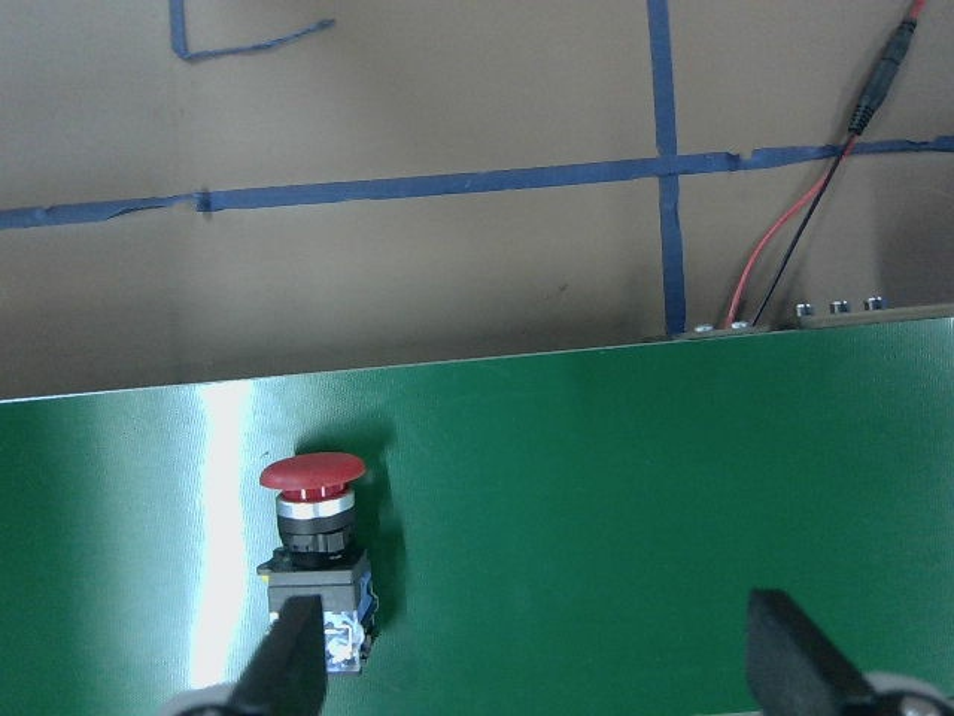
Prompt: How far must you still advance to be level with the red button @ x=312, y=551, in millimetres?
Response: 104 mm

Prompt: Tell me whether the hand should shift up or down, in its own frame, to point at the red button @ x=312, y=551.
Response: down

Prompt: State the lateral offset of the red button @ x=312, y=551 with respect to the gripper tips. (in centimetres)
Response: left by 7.7 cm

